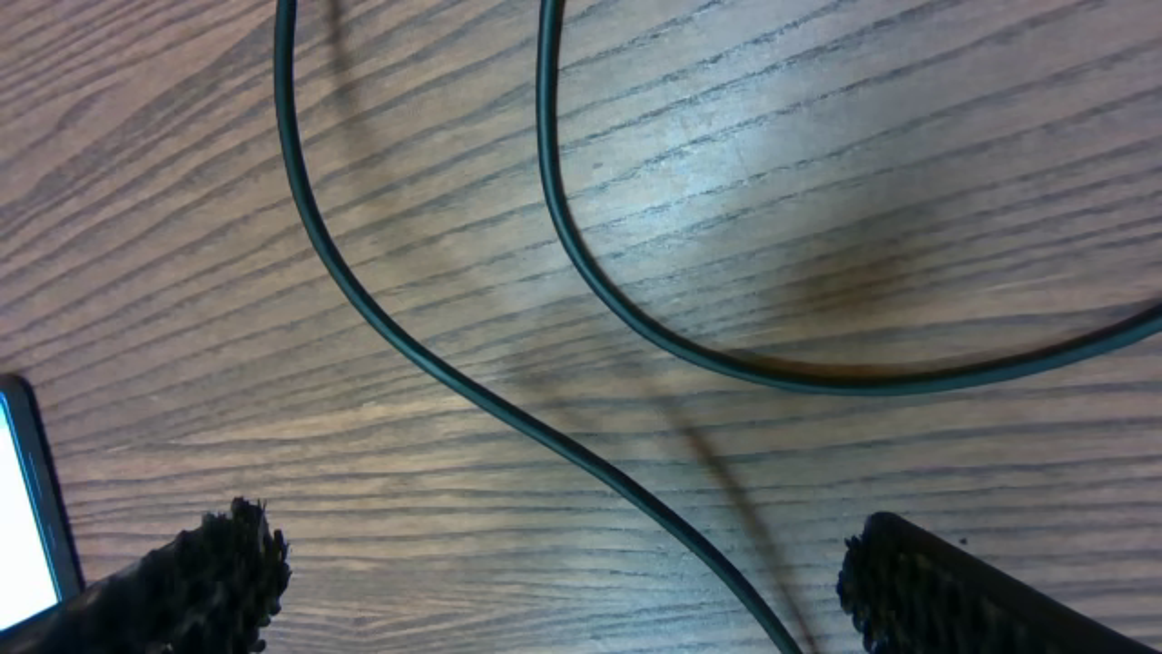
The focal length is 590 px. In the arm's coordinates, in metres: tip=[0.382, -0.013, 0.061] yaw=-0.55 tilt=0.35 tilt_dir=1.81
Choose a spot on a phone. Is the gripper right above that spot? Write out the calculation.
Phone: pixel (42, 582)
Where the gripper would land: (639, 408)
Gap right in the image: about -0.233 m
Gap up in the image: about -0.092 m
Image right, in the arm's axes = (cos(yaw), sin(yaw)) = (cos(-0.55), sin(-0.55)) = (0.853, -0.523)
Image up, in the arm's axes = (-sin(yaw), cos(yaw)) = (0.523, 0.853)
Move = gap right * image right + gap up * image up = -0.233 * (0.853, -0.523) + (-0.092) * (0.523, 0.853) = (-0.247, 0.043) m
New position = tip + move = (0.382, -0.013) + (-0.247, 0.043) = (0.135, 0.030) m
Length of the move = sqrt((-0.247)^2 + 0.043^2) = 0.251 m
Lined up (within 0.02 m)? 0.251 >= 0.02, so no
